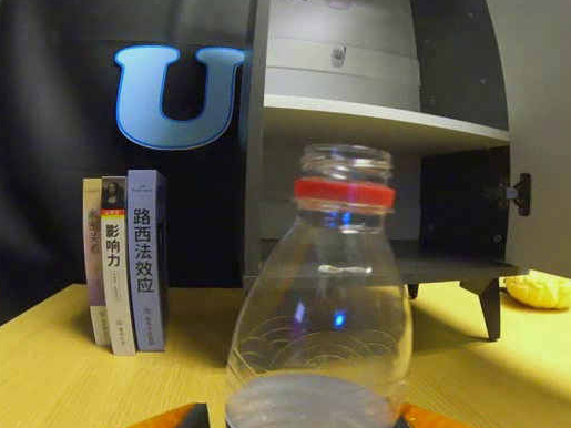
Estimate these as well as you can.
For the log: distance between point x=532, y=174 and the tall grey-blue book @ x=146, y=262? Roughly 50.9 cm in a straight line.
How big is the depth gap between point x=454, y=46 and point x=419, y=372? 17.7 cm behind.
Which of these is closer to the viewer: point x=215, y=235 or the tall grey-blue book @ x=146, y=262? Closer: the tall grey-blue book @ x=146, y=262
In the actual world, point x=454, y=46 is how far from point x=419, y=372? ~62.3 cm
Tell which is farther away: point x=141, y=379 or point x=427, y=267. The farther one is point x=427, y=267.
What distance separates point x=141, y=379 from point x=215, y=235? They're about 46.6 cm apart.
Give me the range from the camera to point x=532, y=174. Estimated at 37.5 cm.
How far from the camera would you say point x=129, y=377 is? Somewhere near 35.3 cm.
